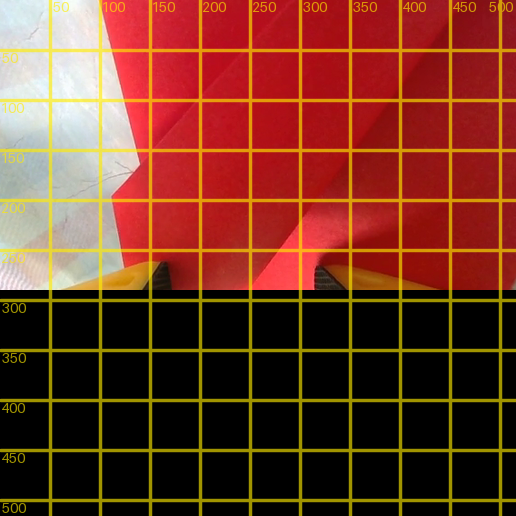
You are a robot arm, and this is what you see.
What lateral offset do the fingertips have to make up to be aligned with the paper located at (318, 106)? right 1.3 centimetres
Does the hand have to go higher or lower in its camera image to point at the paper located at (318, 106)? up
